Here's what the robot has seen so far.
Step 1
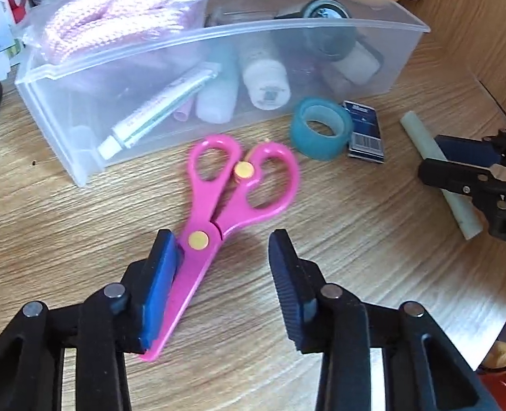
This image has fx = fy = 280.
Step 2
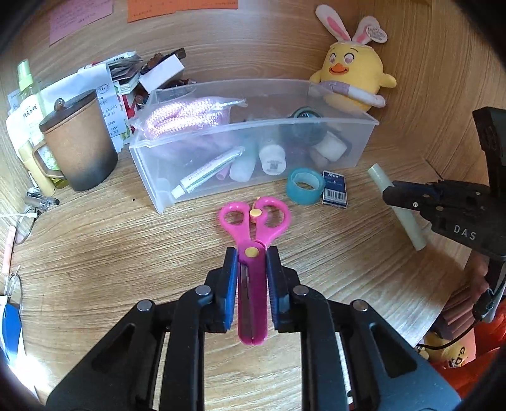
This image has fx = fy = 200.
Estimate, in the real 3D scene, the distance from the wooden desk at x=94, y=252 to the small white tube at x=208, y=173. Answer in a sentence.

As the crow flies, the wooden desk at x=94, y=252 to the small white tube at x=208, y=173 is 14.0 cm.

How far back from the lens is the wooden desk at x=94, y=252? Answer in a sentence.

The wooden desk at x=94, y=252 sits 13.8 cm from the camera.

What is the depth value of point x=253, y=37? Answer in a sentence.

The image puts point x=253, y=37 at a depth of 28.9 cm.

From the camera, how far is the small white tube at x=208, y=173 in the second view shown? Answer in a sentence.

The small white tube at x=208, y=173 in the second view shown is at a depth of 16.9 cm.

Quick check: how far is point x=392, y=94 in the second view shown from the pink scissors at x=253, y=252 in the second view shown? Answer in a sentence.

The actual distance between point x=392, y=94 in the second view shown and the pink scissors at x=253, y=252 in the second view shown is close to 46.7 cm.

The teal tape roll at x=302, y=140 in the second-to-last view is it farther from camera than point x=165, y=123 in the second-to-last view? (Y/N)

Y

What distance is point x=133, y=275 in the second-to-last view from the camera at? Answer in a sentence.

As far as I can tell, point x=133, y=275 in the second-to-last view is 8.6 cm from the camera.

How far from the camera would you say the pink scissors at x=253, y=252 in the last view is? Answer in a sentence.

The estimated depth of the pink scissors at x=253, y=252 in the last view from the camera is 12.0 cm.

